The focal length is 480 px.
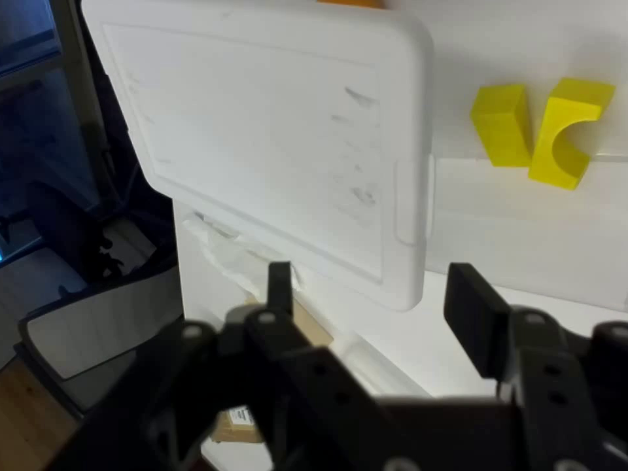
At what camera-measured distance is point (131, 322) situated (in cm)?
124.1

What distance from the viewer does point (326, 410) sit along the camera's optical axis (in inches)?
3.32

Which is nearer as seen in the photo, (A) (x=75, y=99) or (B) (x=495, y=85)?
(B) (x=495, y=85)

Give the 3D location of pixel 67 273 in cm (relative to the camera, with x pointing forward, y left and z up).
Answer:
(205.2, 109.1, -16.7)

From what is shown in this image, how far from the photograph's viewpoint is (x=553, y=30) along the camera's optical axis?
309mm

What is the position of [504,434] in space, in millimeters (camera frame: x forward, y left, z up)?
(89, -34, -36)

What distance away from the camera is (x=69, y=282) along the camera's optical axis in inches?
81.59

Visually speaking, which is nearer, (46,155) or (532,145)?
(532,145)

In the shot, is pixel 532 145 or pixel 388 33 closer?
pixel 388 33

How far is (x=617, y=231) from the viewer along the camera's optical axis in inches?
14.05

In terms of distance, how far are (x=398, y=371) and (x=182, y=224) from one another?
0.417m

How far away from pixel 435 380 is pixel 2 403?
10.948ft

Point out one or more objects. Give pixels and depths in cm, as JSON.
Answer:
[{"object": "plastic container", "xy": [550, 249], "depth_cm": 39.9}]

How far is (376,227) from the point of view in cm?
34.0

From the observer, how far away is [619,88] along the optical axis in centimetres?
30.7

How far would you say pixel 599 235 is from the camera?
36.8 centimetres

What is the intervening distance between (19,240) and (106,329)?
1.578 meters

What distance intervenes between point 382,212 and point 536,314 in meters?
0.200
